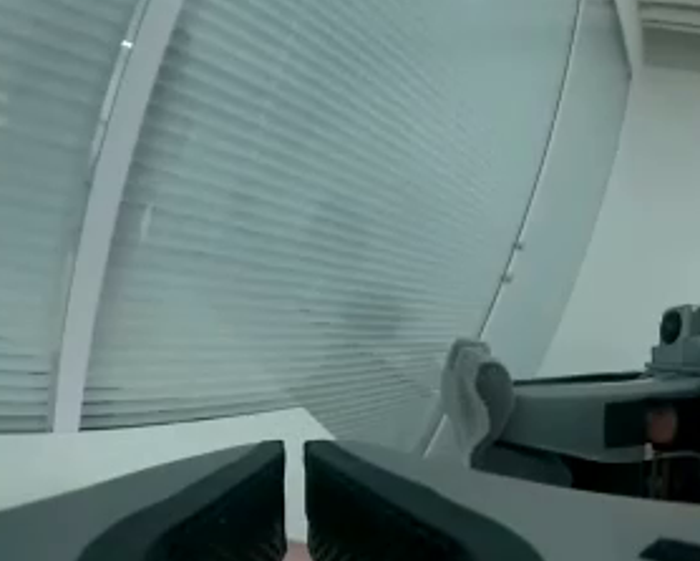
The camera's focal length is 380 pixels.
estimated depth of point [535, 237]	119 cm
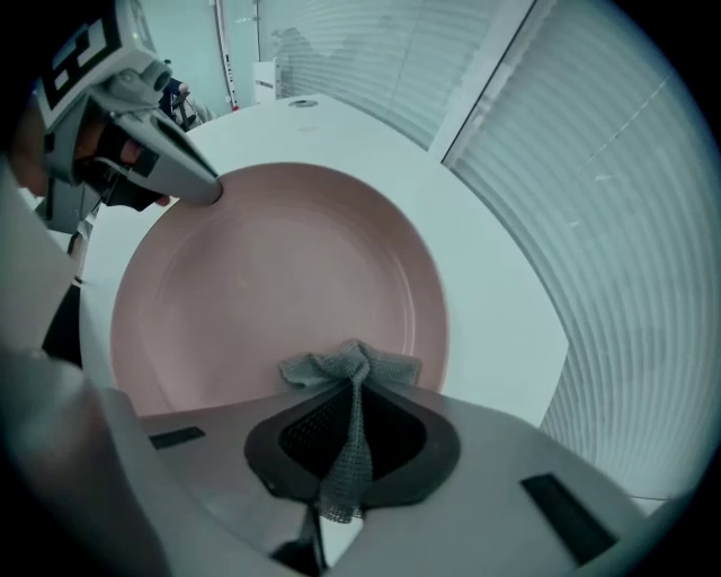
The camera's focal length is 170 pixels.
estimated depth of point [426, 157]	22 cm
